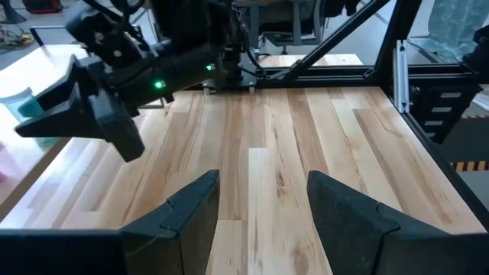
<question>Tell me the distance from the viewpoint to the white cap. (in inches)</question>
<answer>approximately 9.3 inches</answer>
<question>Up or down, in the image from the gripper's camera, to point the fingers at the white cap?</question>
<answer>up</answer>
<question>Should the hand be moved left or right to match up with the white cap?</question>
<answer>left</answer>
